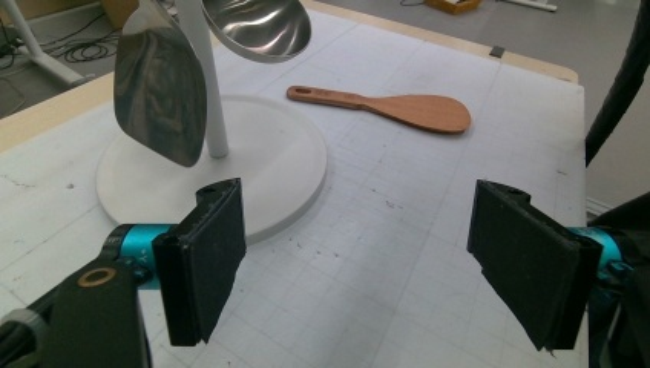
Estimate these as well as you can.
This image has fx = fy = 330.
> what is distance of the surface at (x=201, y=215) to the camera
roughly 7.6 centimetres
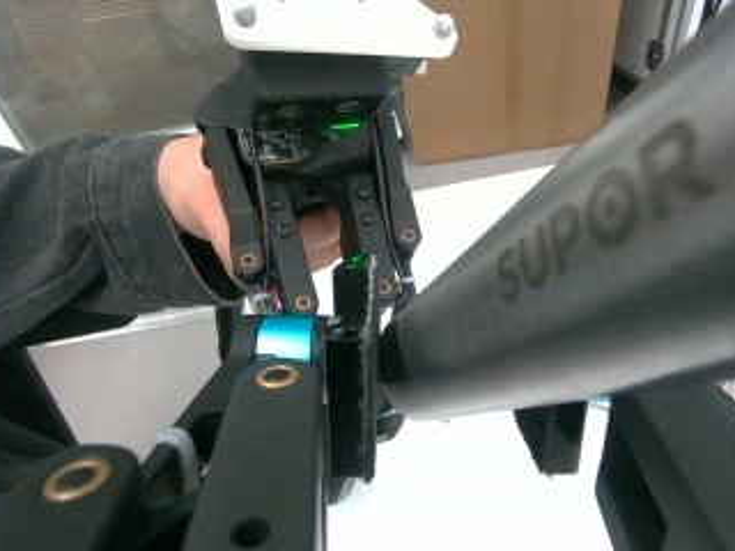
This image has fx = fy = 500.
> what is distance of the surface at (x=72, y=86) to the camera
roughly 240.1 centimetres
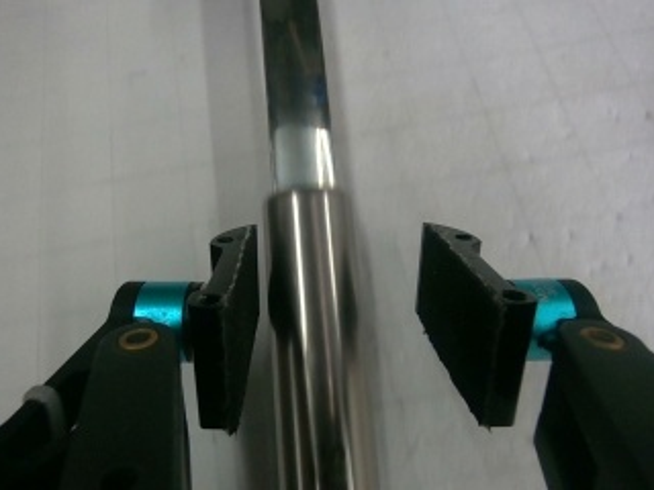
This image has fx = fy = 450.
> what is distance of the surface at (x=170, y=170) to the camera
roughly 13.7 centimetres
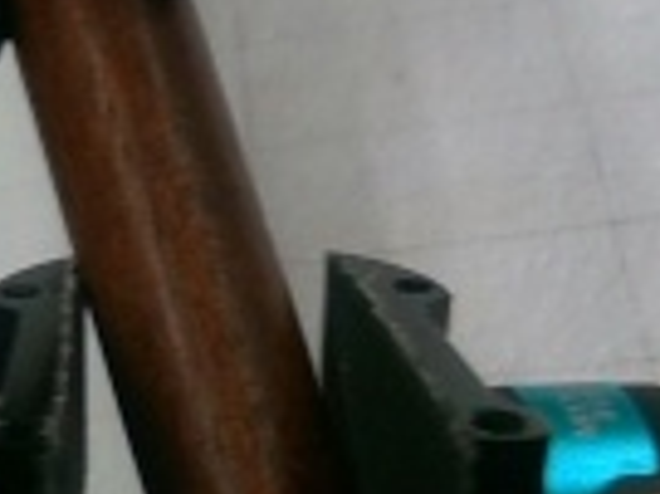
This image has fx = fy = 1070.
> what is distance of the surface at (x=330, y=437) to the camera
roughly 8.6 centimetres
